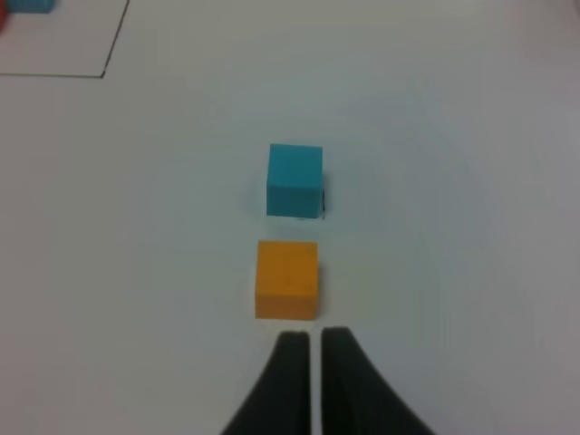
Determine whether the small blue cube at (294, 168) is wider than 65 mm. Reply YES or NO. NO.
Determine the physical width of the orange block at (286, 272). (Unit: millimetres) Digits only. 40
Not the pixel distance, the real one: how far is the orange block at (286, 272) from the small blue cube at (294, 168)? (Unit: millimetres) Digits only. 90
